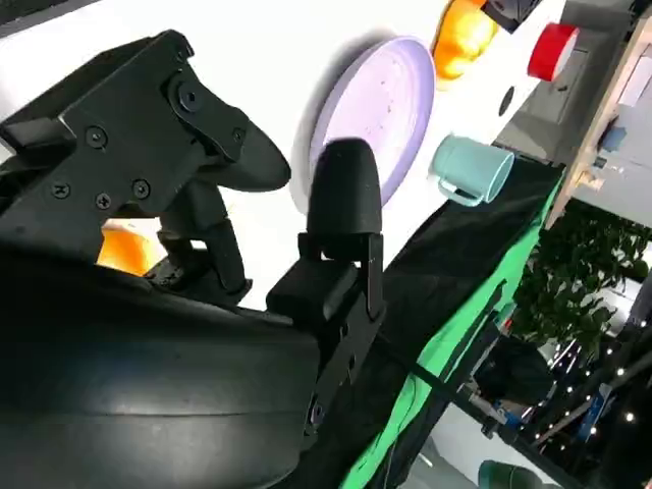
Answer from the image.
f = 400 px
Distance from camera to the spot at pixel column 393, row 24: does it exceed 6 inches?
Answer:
Yep
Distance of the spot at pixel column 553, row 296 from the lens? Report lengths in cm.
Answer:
Its depth is about 368.9 centimetres.
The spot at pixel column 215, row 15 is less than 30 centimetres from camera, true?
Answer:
Yep
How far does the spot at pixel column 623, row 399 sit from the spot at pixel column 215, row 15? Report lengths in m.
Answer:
Best guess: 5.523 metres.
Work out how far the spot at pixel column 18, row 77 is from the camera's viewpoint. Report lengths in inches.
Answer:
Close to 6.8 inches.
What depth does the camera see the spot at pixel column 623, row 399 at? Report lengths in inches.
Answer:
It's roughly 168.8 inches from the lens.
